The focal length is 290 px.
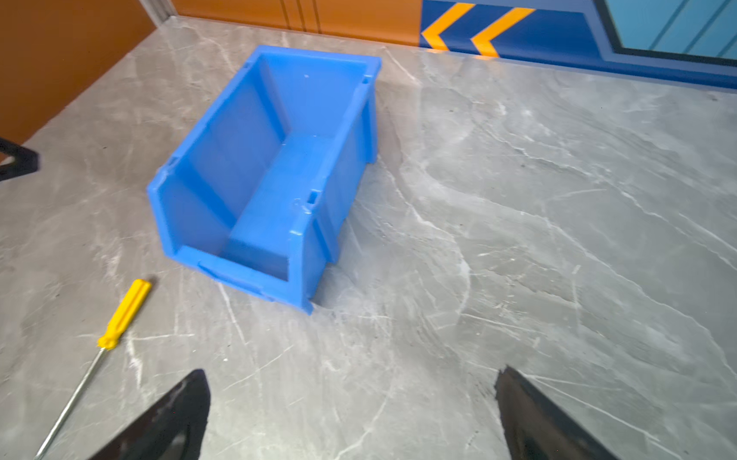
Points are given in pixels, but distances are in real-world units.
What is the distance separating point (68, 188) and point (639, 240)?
725mm

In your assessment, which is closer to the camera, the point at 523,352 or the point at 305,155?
the point at 523,352

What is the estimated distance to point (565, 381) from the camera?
0.26 metres

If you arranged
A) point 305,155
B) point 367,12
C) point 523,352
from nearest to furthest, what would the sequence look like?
point 523,352
point 305,155
point 367,12

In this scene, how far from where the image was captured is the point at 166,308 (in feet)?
1.01

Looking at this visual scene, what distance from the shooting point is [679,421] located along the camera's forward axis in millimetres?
239

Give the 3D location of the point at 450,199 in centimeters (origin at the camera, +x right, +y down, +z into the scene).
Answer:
(9.4, -3.4, 34.2)

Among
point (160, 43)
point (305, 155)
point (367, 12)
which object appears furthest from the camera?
point (160, 43)

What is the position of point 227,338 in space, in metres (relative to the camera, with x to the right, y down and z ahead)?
(-0.144, 0.102, 0.290)

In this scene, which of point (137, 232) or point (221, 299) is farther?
point (137, 232)

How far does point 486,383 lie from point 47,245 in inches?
21.40

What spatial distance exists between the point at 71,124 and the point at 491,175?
69.4cm

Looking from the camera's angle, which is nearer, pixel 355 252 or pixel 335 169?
pixel 335 169

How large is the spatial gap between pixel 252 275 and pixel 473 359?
209mm

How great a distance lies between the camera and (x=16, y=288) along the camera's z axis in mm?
334

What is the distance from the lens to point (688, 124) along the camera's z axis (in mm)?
363

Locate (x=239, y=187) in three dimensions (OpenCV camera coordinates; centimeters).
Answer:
(-15.6, -4.8, 34.0)

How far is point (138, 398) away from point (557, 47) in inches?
26.32

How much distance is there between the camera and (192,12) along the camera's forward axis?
25.28 inches

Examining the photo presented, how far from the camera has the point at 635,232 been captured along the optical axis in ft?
1.01

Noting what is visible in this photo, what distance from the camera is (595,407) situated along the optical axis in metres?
0.24

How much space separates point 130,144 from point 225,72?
197 millimetres

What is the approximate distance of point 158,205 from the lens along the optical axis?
24.7 cm
